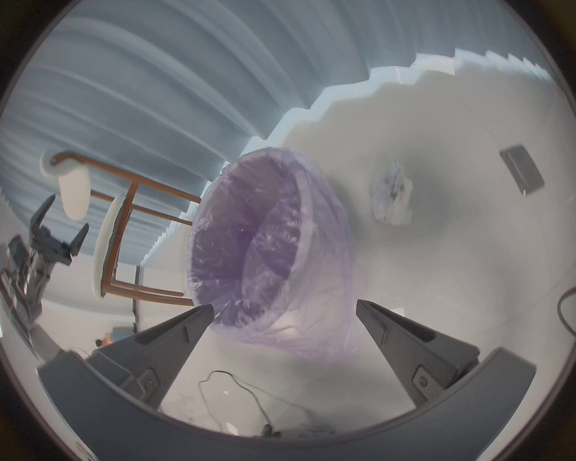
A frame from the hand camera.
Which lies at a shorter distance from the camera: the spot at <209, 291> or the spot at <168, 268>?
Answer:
spot at <209, 291>
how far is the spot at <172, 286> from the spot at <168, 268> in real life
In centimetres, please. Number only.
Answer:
20.6
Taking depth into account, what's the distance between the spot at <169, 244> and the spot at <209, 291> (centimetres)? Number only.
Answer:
127.6
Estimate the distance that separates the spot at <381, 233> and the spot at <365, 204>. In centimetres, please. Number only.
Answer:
7.2
